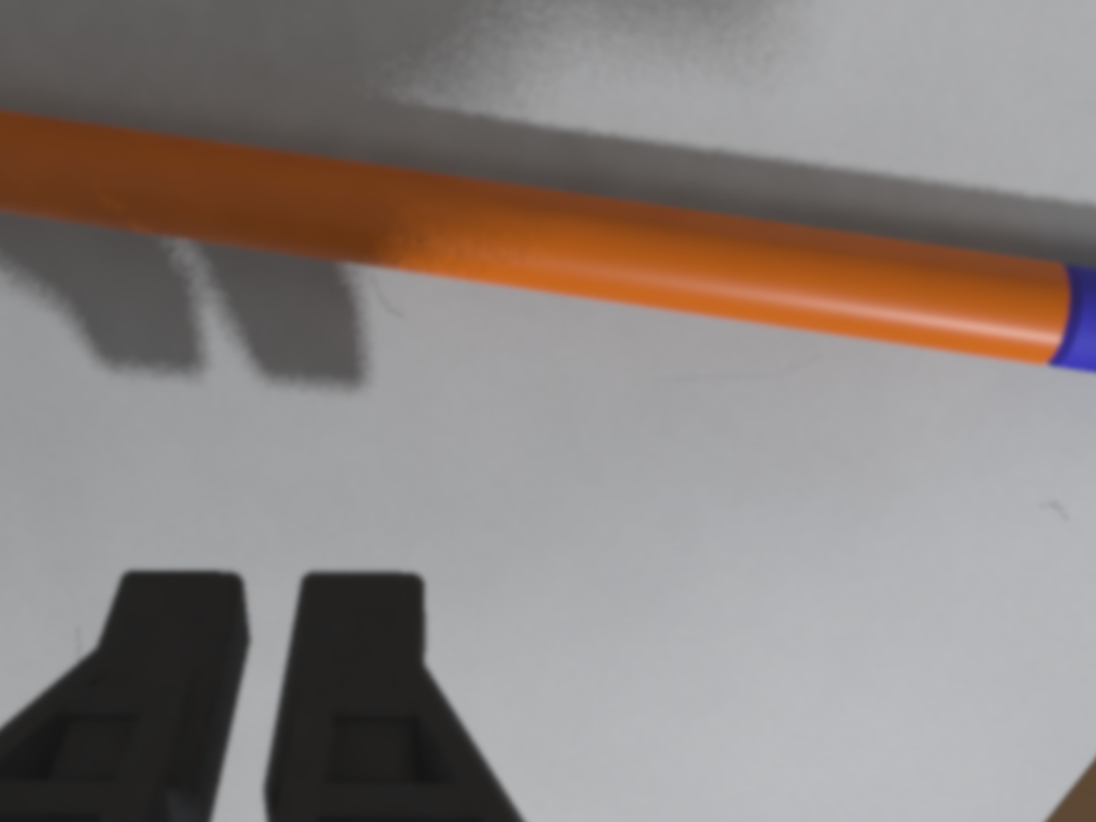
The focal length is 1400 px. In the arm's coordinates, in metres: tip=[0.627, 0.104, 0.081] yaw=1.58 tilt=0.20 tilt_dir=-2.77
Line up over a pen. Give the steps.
Pen: at (472, 229)
Spot straight below the gripper: (321, 497)
Gap right in the image ≈ 0.013 m
Gap up in the image ≈ 0.026 m
Image right, in the arm's axes = (cos(yaw), sin(yaw)) = (cos(1.58), sin(1.58)) = (-0.009, 1.000)
Image up, in the arm's axes = (-sin(yaw), cos(yaw)) = (-1.000, -0.009)
Move = gap right × image right + gap up × image up = 0.013 × (-0.009, 1.000) + 0.026 × (-1.000, -0.009) = (-0.026, 0.013) m
Target = tip + move = (0.627, 0.104) + (-0.026, 0.013) = (0.601, 0.117) m
Length of the move = √((-0.026)² + 0.013²) = 0.029 m
Lined up before the move (within 0.02 m)? 0.029 ≥ 0.02, so no
